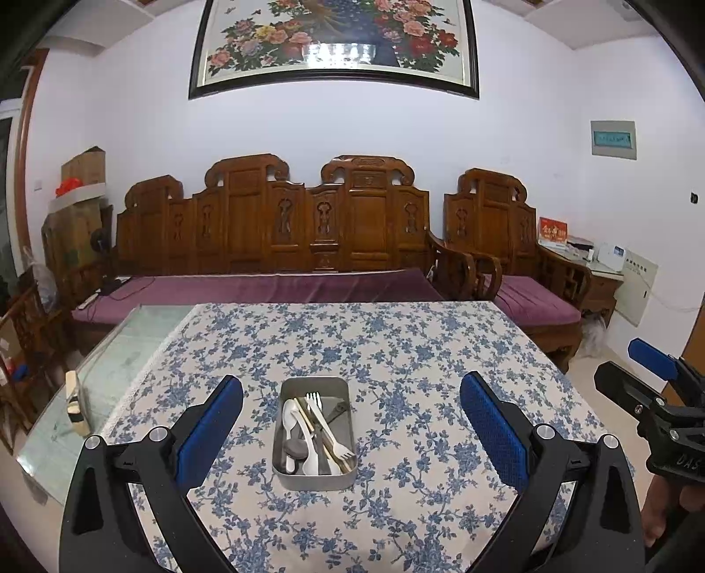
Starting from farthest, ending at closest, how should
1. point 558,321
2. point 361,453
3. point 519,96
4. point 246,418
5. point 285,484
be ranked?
point 519,96 → point 558,321 → point 246,418 → point 361,453 → point 285,484

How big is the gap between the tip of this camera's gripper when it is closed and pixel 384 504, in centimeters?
32.1

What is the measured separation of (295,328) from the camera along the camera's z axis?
2.433 ft

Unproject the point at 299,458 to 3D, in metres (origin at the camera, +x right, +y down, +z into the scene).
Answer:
(-0.081, 0.244, 0.362)

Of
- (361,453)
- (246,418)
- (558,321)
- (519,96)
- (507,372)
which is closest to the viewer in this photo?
(361,453)

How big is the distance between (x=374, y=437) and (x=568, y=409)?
45.4 cm

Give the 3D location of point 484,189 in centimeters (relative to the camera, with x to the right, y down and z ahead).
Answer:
(81.3, -67.8, 142.7)

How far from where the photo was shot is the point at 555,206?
1.437m

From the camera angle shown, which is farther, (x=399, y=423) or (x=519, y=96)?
(x=519, y=96)

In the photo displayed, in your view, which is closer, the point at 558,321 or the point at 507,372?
the point at 507,372

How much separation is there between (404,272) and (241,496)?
1322 millimetres

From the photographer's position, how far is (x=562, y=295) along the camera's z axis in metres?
1.245

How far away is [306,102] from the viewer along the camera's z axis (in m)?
1.227

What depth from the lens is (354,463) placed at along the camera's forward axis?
37.6cm

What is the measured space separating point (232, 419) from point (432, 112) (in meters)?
1.723

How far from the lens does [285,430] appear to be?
0.430 m

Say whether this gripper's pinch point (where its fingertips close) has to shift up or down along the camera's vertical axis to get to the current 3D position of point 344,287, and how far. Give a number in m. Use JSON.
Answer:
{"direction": "up", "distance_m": 0.094}

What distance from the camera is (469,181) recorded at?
4.654ft

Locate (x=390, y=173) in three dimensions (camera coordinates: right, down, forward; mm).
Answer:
(213, -713, 1396)

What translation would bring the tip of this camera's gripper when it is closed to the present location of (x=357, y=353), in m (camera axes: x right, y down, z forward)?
(0.012, 0.095, 0.517)

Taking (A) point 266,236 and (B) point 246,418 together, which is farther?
(A) point 266,236

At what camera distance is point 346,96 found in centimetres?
122.2

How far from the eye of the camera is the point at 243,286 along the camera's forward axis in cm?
127.5

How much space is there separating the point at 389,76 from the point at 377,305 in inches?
53.10

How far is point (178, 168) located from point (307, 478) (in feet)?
5.909

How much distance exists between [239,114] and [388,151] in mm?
920

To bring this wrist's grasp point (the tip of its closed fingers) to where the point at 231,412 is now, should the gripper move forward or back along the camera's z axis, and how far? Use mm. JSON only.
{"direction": "back", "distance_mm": 30}
